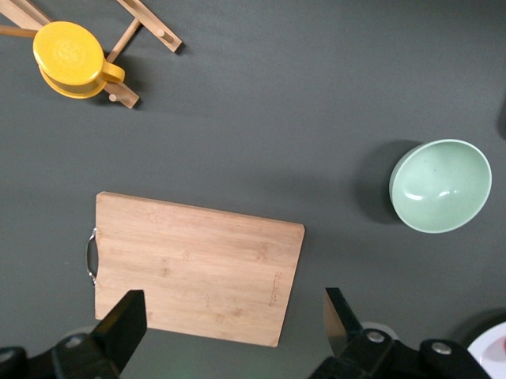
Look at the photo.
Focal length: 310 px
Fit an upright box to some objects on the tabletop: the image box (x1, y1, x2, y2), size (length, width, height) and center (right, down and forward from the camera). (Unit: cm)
- light green bowl: [390, 139, 492, 233]; [13.0, 12.6, 5.3]; [26.2, -0.6, 44.4] cm

